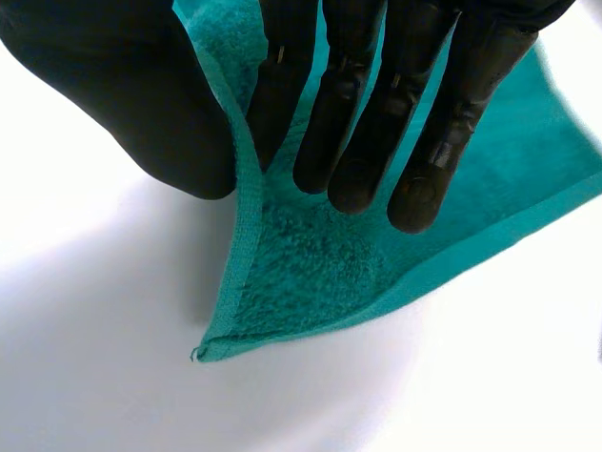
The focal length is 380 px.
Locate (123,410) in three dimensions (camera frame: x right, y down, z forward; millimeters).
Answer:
(-61, 63, 127)

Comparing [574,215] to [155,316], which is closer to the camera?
[155,316]

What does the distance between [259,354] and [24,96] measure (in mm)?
144

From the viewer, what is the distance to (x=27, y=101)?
0.152 m

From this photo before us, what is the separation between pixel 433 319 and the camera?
7.83 inches

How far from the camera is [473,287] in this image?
220 mm

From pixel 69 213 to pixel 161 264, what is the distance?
40mm

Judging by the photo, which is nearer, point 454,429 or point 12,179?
point 12,179

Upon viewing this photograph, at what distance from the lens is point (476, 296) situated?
21.9 cm

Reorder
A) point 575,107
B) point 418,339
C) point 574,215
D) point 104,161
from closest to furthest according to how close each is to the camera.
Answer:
point 104,161, point 418,339, point 574,215, point 575,107

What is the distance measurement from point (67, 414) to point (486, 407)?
0.188 m

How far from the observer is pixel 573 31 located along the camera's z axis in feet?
1.510

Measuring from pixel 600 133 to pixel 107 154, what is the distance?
1.467 ft

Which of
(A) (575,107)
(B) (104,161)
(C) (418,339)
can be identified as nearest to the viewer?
(B) (104,161)

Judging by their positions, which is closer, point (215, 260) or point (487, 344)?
point (215, 260)

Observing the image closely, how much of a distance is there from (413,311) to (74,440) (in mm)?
151

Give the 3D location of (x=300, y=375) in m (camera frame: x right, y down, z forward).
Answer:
(0.000, 0.062, 0.158)

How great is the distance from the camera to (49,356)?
0.406ft

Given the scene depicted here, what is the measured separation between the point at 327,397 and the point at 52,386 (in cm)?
10.2

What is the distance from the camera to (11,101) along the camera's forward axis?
0.149m

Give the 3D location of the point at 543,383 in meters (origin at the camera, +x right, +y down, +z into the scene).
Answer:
(0.139, 0.090, 0.215)

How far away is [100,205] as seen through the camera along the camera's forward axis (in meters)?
0.149

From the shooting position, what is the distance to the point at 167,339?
0.462 ft
